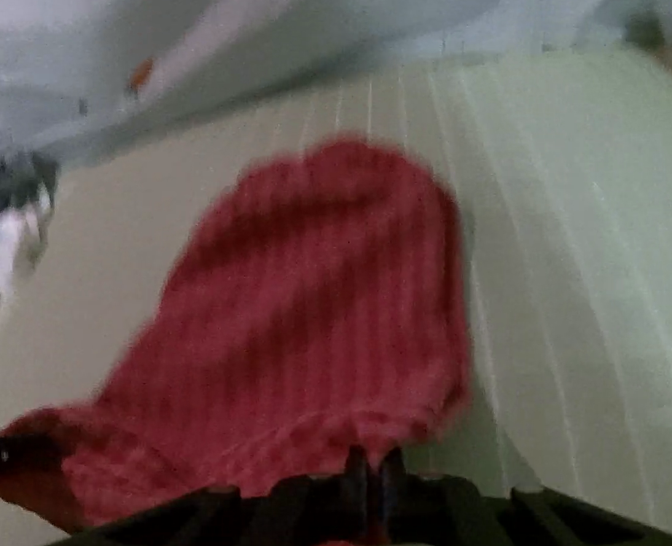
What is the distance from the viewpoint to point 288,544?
0.200ft

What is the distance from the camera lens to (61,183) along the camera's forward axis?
697 mm

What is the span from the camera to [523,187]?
34.0 centimetres

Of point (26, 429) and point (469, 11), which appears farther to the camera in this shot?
point (469, 11)

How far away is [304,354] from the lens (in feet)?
0.87

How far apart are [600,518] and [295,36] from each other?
61.1 centimetres

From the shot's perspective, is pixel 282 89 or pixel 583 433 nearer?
pixel 583 433

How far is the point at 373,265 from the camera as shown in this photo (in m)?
0.29

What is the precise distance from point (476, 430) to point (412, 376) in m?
0.04

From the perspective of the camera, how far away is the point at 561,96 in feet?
1.40

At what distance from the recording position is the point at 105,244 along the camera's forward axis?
1.585 feet

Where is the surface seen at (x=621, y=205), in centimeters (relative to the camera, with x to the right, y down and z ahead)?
(21.6, -5.9, 29.8)

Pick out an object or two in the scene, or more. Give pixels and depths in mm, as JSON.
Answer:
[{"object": "cloth", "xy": [307, 298], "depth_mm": 280}]

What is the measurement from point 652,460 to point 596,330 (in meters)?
0.09

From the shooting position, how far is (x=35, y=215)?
0.65 m

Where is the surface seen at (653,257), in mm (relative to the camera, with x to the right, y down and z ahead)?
(217, -18, 259)

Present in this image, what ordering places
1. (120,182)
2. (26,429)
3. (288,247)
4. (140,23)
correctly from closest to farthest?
(26,429) < (288,247) < (140,23) < (120,182)

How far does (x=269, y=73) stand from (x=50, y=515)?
0.58 m
